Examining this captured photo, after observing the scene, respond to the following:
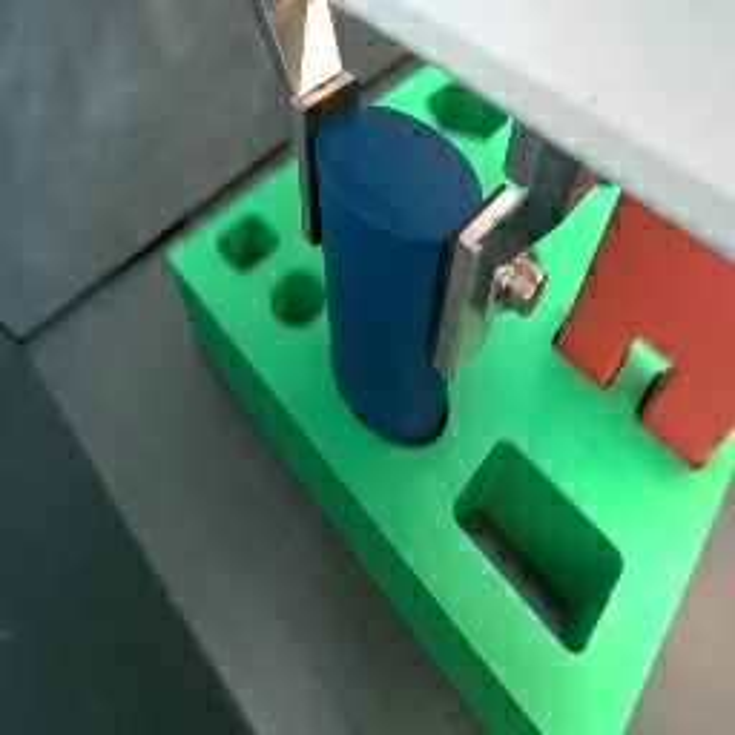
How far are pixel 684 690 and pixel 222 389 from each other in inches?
9.13

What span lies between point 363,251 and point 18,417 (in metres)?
0.170

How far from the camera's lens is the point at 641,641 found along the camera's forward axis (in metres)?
0.140

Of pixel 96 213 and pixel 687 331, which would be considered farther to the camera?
pixel 96 213

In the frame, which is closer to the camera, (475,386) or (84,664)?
(84,664)

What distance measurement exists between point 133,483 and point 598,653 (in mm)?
203

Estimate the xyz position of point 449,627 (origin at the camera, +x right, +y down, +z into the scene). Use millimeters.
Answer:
(30, 64, 148)

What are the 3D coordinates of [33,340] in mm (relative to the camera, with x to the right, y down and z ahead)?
(-190, -13, 259)

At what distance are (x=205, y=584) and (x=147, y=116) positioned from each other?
0.223 meters

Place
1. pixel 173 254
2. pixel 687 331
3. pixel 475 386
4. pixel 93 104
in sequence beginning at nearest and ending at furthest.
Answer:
pixel 687 331, pixel 475 386, pixel 173 254, pixel 93 104

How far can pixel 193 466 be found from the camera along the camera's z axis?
0.223m

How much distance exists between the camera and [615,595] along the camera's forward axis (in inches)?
5.75

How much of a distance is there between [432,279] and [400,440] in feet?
0.201

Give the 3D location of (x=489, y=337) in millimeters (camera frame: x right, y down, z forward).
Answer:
(57, -11, 195)

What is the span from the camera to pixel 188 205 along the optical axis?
303 mm

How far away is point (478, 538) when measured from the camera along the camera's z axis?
0.676 ft

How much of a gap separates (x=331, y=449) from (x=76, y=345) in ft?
0.584

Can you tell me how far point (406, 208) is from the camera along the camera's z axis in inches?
4.81

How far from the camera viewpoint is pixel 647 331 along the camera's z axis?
6.29 inches

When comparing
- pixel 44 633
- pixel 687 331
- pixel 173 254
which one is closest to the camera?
pixel 44 633

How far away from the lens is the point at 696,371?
6.02 inches

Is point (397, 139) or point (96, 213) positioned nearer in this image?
point (397, 139)

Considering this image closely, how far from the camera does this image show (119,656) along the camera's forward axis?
0.140m
